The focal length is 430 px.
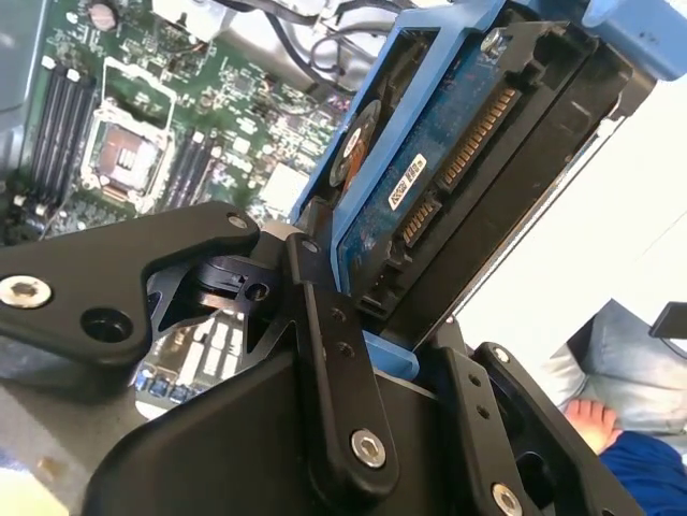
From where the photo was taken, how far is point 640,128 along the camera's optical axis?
451 millimetres

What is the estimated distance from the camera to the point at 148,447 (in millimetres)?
57

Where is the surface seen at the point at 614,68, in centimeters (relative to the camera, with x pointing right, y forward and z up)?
(5.3, 8.1, 3.6)

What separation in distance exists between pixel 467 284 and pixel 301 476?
5.9cm

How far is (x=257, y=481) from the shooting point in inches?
2.40

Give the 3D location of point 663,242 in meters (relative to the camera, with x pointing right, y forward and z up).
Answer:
(0.414, 0.540, 0.017)

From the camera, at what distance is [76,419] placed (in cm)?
6.0

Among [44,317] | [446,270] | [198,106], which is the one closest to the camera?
[44,317]

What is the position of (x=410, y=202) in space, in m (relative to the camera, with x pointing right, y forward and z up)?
(0.017, 0.105, 0.013)

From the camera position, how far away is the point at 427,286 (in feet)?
0.343

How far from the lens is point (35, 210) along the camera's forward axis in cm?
45.4

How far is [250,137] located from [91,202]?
0.191 meters

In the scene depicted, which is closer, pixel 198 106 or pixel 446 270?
pixel 446 270

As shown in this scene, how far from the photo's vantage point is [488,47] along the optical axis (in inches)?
3.93

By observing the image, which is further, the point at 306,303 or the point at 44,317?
the point at 306,303

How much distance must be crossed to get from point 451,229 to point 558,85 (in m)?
0.036

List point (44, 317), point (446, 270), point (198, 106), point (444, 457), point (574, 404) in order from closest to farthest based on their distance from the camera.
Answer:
point (44, 317) < point (444, 457) < point (446, 270) < point (198, 106) < point (574, 404)

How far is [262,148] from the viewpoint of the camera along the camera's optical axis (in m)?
0.431

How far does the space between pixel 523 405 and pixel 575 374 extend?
101.0 centimetres

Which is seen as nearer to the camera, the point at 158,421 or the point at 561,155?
the point at 158,421

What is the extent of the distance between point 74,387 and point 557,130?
9.8 centimetres

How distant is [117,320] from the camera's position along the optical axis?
2.72 inches

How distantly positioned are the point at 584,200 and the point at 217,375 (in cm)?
46.3
